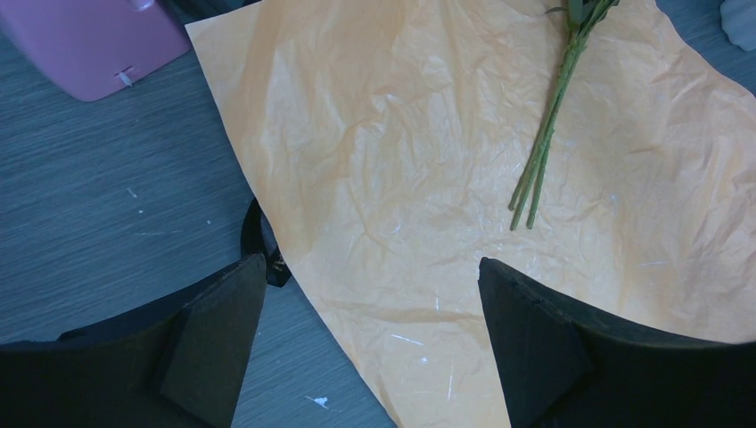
<question>What distance separates the paper at (379, 94) from the camera in cm?</question>
<answer>around 33.4 cm</answer>
<question>left/right distance from the fingertips to the paper at (379, 94)
Measure in cm.</question>
<answer>0.5 cm right</answer>
